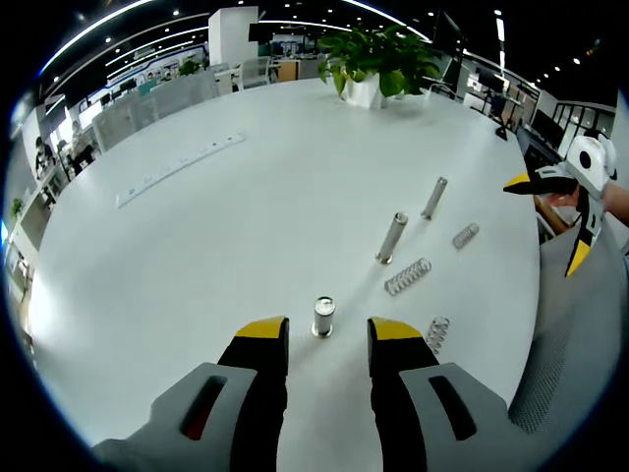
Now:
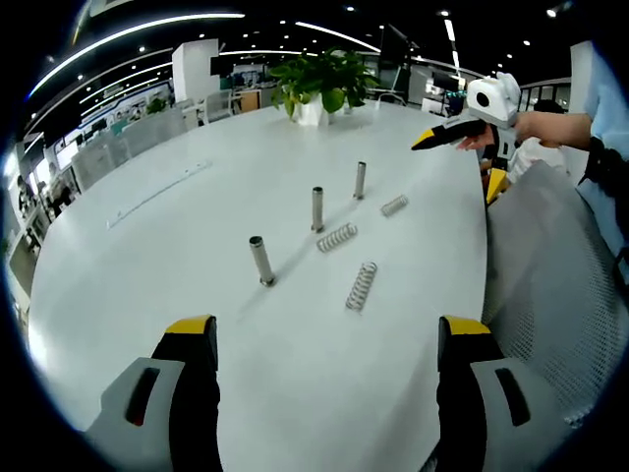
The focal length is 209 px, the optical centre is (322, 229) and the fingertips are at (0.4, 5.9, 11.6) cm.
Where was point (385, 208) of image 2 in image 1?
[457, 240]
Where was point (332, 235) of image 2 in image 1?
[403, 274]
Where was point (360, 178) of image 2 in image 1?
[435, 197]
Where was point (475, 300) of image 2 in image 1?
[520, 365]
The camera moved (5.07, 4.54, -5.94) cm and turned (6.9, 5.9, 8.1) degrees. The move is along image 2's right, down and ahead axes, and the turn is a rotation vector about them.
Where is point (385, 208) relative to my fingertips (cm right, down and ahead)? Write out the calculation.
Match in image 1: (457, 240)
Lens distortion: too large to triangulate
Estimated depth ≈ 27.9 cm
Right of the camera ≈ 8.7 cm
Down from the camera ≈ -2.8 cm
From the fingertips = (right, down, depth) - fingertips = (8.7, -2.8, 27.9) - (0.4, 5.9, 11.6) = (8.3, -8.7, 16.3) cm
Is that point where the fingertips would close? no
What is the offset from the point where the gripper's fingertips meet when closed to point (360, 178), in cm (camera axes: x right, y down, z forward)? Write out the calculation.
Match in image 1: (435, 197)
Lens distortion: too large to triangulate
Estimated depth ≈ 29.0 cm
Right of the camera ≈ 5.4 cm
Down from the camera ≈ -7.3 cm
From the fingertips = (right, down, depth) - fingertips = (5.4, -7.3, 29.0) - (0.4, 5.9, 11.6) = (5.0, -13.2, 17.4) cm
Is that point where the fingertips would close? no
